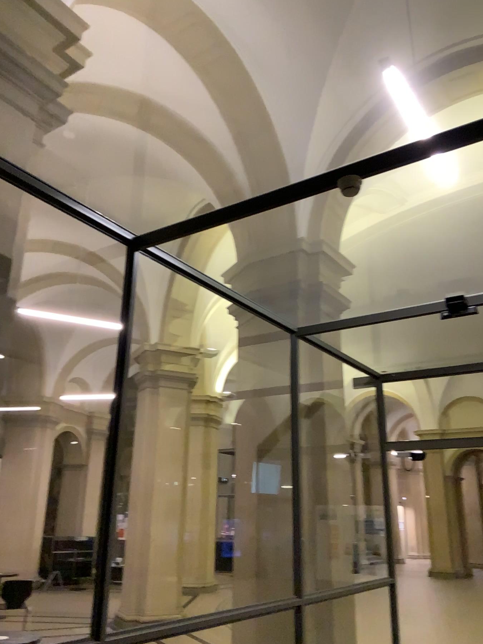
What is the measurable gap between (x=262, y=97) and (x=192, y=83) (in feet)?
0.91

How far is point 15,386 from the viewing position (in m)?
3.20

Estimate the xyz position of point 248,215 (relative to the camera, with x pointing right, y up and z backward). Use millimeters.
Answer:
(38, 561, -2983)

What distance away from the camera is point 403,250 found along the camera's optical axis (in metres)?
3.49

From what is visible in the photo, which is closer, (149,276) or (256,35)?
(256,35)

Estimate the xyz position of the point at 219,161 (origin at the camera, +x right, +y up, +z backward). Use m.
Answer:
(-0.10, 0.76, -2.68)

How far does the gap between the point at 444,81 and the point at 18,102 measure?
169cm

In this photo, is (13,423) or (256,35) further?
(13,423)

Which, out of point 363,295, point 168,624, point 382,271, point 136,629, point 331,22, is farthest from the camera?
point 363,295

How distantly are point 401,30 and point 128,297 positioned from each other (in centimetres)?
198

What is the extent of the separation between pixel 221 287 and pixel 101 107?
74.4 inches

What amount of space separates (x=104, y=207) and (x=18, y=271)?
0.59 m

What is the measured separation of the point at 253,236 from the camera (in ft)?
11.1

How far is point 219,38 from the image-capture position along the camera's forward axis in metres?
1.99

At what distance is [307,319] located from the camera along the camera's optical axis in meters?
4.67

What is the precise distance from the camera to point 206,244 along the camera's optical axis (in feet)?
12.0

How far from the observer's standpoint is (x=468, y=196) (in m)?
2.88

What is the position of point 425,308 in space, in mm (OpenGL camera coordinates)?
(1393, 101, -4306)

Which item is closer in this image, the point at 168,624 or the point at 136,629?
the point at 136,629

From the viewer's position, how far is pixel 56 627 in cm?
266

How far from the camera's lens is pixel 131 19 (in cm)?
187

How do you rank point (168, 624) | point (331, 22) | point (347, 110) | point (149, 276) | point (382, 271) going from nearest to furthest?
point (331, 22) < point (347, 110) < point (168, 624) < point (149, 276) < point (382, 271)

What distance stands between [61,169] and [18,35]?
923 mm
